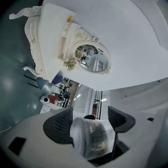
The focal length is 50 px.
How far is the point at (94, 94) from where the picture was taken?
~341.6cm
Next, the distance between the point at (84, 68) and the point at (72, 39).
~51.6cm
From the camera, how far is the point at (72, 39)?
~51.4cm
depth from camera for the point at (84, 68)
~90.8cm
Please tell me whether the point at (99, 115) or the point at (74, 54) is farther from the camera.
The point at (99, 115)
